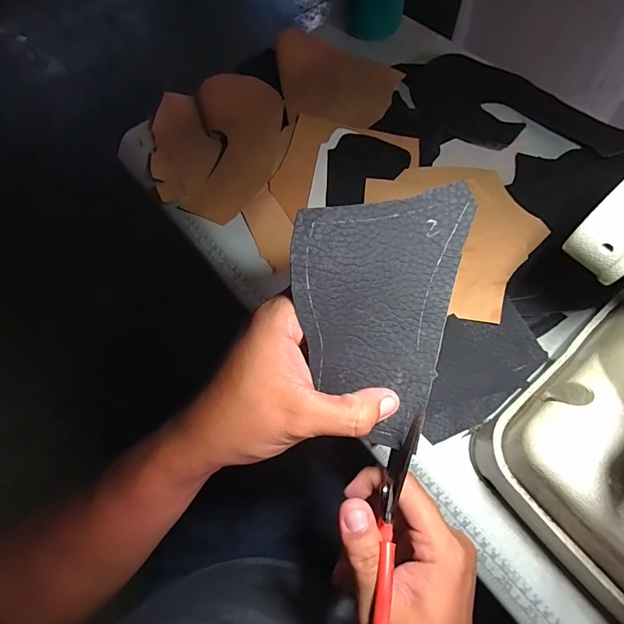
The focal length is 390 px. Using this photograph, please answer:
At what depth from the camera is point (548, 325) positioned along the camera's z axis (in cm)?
38.8

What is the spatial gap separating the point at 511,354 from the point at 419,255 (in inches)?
7.96

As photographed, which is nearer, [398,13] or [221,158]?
[221,158]

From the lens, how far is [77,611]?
0.934ft

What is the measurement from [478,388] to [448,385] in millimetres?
28

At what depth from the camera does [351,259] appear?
22.8 centimetres

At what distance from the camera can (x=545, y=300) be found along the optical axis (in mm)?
385

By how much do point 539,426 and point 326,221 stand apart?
0.198 m

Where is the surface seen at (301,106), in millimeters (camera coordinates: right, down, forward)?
(-14, -269, 505)

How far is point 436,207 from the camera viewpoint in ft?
0.762

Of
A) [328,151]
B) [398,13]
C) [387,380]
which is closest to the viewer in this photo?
[387,380]

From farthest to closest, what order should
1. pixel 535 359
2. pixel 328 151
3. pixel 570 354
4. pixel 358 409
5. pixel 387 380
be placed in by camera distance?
pixel 328 151 → pixel 535 359 → pixel 570 354 → pixel 387 380 → pixel 358 409

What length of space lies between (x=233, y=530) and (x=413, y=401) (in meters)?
0.335

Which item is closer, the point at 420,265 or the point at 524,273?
the point at 420,265

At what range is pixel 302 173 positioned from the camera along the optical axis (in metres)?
0.465

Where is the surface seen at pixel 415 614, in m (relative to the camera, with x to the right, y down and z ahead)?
(0.061, 0.178, 0.227)

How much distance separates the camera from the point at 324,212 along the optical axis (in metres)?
0.219

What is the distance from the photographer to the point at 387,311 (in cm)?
24.3

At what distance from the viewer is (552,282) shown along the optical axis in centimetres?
39.1

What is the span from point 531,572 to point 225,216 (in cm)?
45.9

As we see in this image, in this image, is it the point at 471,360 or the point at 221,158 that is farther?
the point at 221,158

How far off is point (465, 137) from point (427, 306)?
34.6 centimetres

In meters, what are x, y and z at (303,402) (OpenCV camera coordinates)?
(-0.005, 0.051, 0.220)
